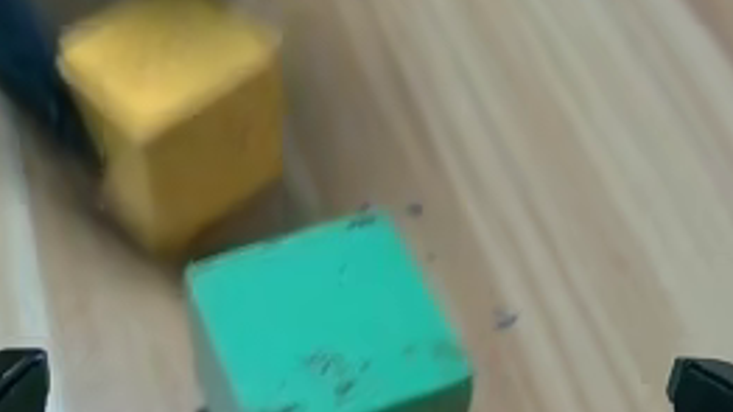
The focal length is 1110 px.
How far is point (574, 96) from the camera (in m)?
0.33
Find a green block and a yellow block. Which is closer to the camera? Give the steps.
Green block: pixel (334, 374), depth ≈ 20.1 cm
Yellow block: pixel (174, 74), depth ≈ 26.8 cm
Comparison: 20.1 < 26.8
Closer: green block
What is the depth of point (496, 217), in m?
0.30
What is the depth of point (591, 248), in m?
0.29
